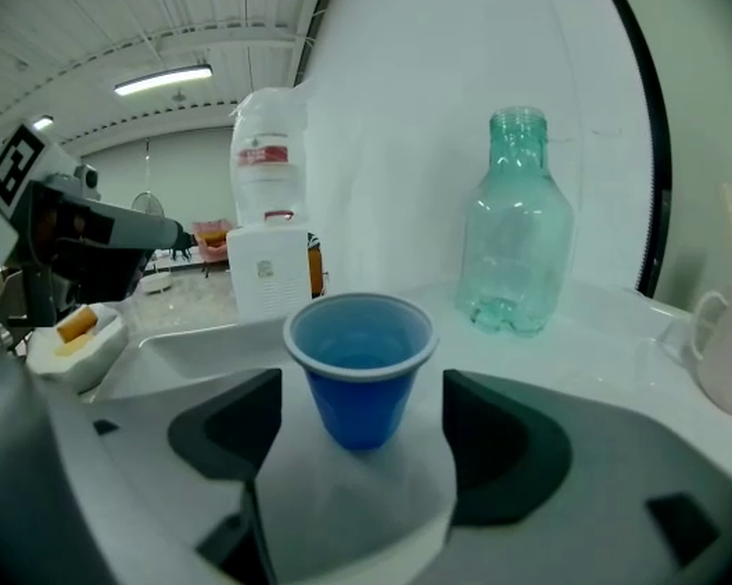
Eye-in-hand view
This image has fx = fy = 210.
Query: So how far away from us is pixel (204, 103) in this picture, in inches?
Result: Approx. 81.5 inches
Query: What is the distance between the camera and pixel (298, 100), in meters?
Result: Approx. 0.531 meters
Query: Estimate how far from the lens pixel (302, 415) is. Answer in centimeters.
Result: Approx. 13.2 centimeters
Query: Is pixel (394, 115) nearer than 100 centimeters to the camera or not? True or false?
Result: True
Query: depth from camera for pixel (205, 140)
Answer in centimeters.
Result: Approx. 244.9 centimeters
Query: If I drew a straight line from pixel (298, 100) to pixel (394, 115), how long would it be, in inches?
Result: Approx. 13.6 inches
